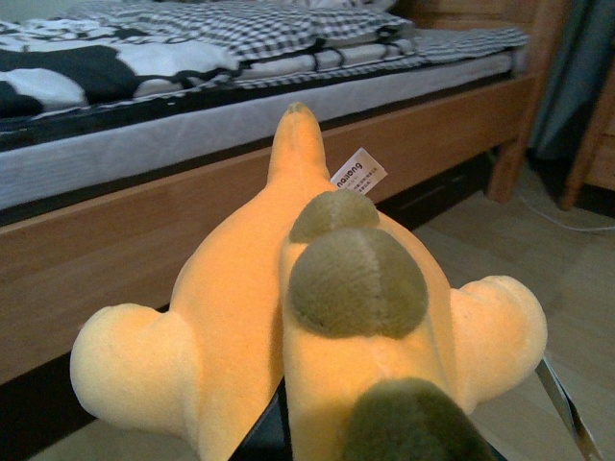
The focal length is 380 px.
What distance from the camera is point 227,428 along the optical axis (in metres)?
0.10

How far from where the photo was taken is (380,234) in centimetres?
6.8

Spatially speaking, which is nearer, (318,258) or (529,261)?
(318,258)

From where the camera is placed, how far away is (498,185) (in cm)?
143.3

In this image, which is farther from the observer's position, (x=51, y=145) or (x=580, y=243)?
(x=580, y=243)

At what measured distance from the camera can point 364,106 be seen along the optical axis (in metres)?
0.68

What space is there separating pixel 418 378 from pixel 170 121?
0.44 metres

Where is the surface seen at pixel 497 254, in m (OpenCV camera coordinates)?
(0.595, 0.061, 1.194)

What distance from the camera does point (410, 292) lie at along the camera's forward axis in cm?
6.4

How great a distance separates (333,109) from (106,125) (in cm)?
35.1

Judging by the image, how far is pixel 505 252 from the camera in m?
1.20

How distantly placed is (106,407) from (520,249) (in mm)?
1323

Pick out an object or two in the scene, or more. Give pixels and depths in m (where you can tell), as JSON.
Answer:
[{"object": "small white tag", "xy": [358, 174]}, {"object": "yellow-orange plush animal", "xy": [318, 327], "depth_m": 0.064}]

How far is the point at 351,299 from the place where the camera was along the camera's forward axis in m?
0.06

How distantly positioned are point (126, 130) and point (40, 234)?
135mm

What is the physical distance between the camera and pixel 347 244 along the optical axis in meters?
0.07

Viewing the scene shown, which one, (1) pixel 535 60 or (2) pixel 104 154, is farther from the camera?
(1) pixel 535 60

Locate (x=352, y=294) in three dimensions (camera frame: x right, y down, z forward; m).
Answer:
(0.007, 0.010, 0.061)
